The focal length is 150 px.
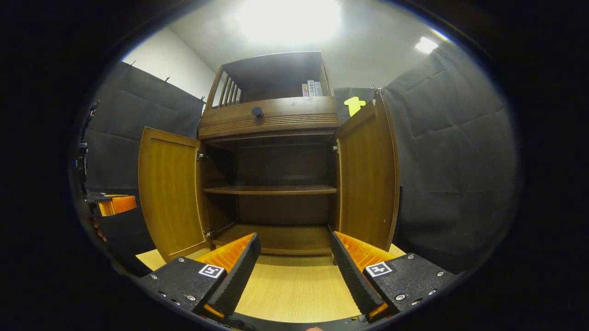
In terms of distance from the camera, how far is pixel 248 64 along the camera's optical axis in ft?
1.860

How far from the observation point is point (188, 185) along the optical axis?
42.1 centimetres

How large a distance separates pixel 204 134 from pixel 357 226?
60.0 cm

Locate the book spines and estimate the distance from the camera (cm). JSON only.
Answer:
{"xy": [312, 89], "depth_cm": 71.0}

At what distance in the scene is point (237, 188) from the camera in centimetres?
56.8

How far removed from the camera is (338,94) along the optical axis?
1155mm

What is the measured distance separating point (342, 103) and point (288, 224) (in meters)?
1.177

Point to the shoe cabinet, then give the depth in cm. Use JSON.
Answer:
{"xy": [271, 138], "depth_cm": 50.1}

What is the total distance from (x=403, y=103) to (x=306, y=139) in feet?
2.671

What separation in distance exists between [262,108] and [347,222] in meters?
0.515

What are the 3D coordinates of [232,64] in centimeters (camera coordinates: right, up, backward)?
(-33.9, 63.6, -54.3)

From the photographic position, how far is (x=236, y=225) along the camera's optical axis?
758 millimetres

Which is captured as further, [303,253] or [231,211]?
[231,211]

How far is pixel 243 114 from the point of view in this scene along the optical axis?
466 millimetres

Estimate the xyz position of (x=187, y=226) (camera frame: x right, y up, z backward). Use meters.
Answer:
(-0.386, -0.234, -0.381)

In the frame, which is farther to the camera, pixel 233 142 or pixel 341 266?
pixel 233 142

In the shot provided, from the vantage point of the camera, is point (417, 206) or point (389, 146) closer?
point (389, 146)

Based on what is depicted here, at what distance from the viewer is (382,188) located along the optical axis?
0.232 metres

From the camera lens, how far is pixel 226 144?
0.551m
